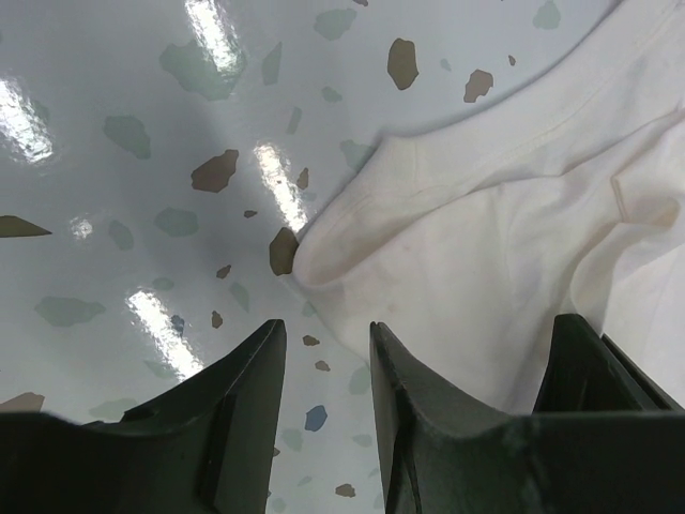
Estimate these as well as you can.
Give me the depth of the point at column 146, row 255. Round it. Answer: 16 cm.
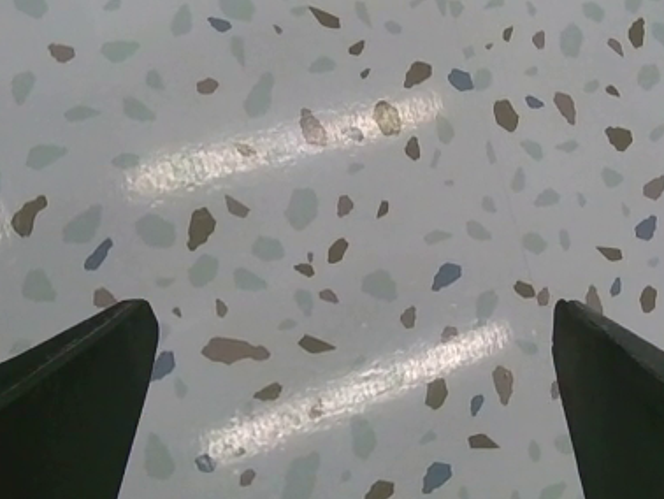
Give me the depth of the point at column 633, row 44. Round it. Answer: 40 cm.
